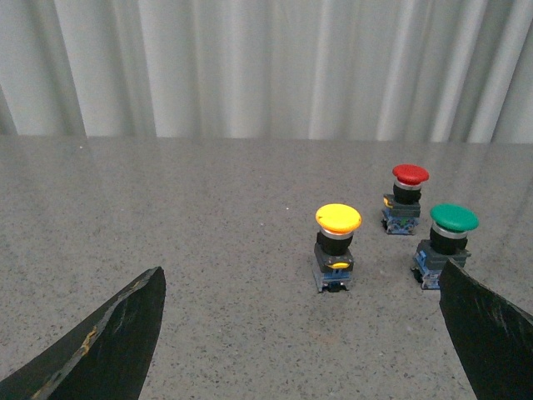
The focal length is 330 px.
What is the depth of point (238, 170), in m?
0.56
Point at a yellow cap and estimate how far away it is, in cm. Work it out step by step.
Location: (337, 218)
Edges: (316, 218), (361, 218)
Size in the image = 361 - 316 = 45 px
Real size: about 3.8 cm
Distance = focal length * real size / size in the image = 330 * 3.8 / 45 = 27.9 cm
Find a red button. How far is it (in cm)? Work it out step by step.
Location: (410, 174)
Edges: (395, 175), (429, 175)
Size in the image = 429 - 395 = 34 px
Real size: about 3.6 cm
Distance = focal length * real size / size in the image = 330 * 3.6 / 34 = 34.9 cm
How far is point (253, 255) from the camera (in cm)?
35.4
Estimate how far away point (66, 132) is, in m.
0.74
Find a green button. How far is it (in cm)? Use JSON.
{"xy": [455, 218], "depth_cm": 27.9}
